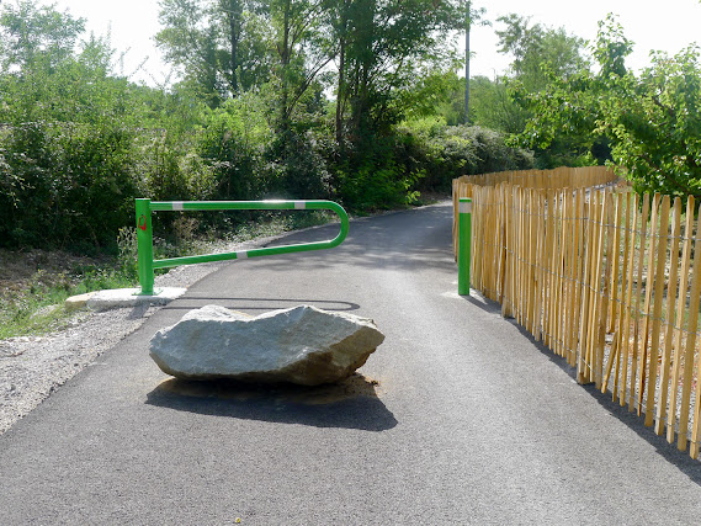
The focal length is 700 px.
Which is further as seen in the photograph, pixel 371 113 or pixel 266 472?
pixel 371 113

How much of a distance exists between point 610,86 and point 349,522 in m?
8.13

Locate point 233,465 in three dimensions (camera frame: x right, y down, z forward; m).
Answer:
(-0.68, 1.18, 4.12)

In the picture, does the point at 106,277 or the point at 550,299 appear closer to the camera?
the point at 550,299

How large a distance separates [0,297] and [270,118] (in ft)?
46.7

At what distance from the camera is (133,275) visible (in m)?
12.1

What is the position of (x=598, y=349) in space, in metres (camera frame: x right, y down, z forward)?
(1.89, 0.66, 5.32)

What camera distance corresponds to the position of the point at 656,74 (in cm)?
924

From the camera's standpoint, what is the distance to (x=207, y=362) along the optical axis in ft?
17.5

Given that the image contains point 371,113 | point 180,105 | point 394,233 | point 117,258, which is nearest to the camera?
point 117,258

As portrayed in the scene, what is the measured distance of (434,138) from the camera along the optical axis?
33.2 m

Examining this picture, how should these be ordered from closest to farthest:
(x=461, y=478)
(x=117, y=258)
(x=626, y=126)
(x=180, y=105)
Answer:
(x=461, y=478)
(x=626, y=126)
(x=117, y=258)
(x=180, y=105)

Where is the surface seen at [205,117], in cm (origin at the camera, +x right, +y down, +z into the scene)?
(-406, -406, 1966)

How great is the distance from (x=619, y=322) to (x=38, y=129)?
12.6 m

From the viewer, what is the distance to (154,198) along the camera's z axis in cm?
1624

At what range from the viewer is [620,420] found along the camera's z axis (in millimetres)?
4773

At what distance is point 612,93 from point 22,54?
125 feet

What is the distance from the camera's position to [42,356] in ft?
21.0

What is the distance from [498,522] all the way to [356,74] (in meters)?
24.6

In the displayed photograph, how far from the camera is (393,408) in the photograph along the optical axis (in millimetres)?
5069

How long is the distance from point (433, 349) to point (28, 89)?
472 inches

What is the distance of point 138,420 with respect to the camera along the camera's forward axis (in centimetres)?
481

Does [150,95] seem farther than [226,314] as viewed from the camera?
Yes
